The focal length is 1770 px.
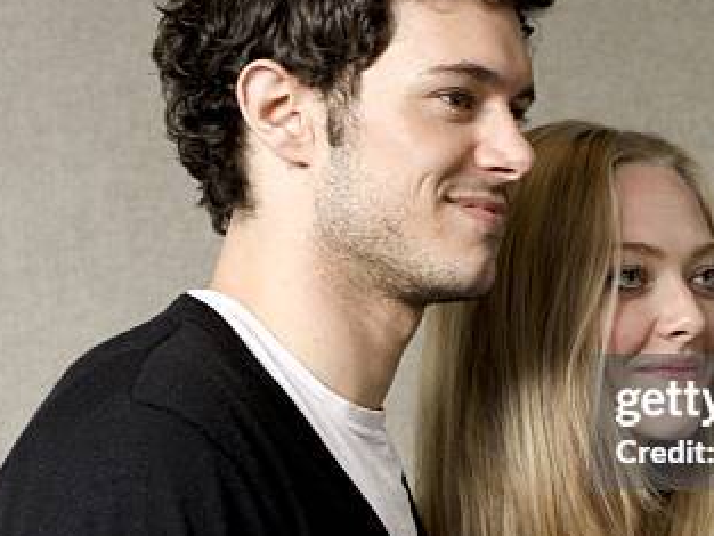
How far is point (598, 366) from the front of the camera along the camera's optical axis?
5.51 feet

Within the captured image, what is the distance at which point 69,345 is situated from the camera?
292cm

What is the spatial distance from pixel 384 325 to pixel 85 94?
1.58 metres

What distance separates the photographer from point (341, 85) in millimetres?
1470

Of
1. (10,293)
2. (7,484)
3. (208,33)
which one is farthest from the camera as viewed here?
(10,293)

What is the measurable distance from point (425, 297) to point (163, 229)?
5.13 feet

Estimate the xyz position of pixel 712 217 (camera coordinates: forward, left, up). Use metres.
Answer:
(1.75, -0.36, 0.05)

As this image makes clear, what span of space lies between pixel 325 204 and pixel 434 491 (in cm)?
38

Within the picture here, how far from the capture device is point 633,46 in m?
3.35

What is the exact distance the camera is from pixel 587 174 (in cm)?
170

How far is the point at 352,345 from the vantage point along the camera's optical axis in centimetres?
145

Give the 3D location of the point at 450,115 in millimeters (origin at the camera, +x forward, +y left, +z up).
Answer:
(1467, -78, 127)

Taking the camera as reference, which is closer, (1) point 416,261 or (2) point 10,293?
(1) point 416,261

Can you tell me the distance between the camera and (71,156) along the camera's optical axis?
293 centimetres

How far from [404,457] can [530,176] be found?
4.99 ft

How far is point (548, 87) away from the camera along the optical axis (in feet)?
10.8

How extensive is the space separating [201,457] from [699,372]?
649mm

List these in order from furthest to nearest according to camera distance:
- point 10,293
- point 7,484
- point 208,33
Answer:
point 10,293 > point 208,33 > point 7,484

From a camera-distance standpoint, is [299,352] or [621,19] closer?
[299,352]

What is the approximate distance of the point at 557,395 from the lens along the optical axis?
1669mm

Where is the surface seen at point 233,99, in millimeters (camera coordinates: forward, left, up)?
(1552, 107, 147)

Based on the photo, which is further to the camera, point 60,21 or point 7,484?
point 60,21

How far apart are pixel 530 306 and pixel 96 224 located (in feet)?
4.57
